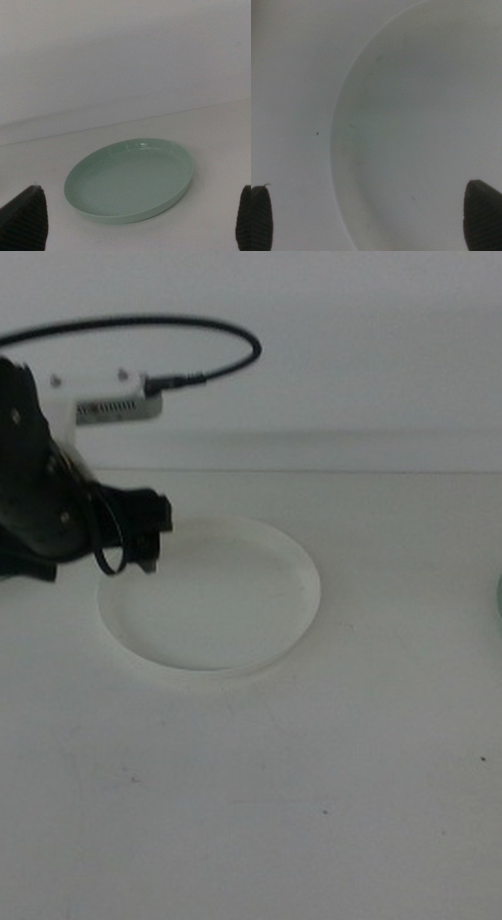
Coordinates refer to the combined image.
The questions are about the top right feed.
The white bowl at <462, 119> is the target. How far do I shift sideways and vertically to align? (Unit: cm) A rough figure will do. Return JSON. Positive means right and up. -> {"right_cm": 6, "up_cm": 0}
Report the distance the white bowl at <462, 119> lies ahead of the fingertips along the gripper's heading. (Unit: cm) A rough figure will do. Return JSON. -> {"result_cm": 8}
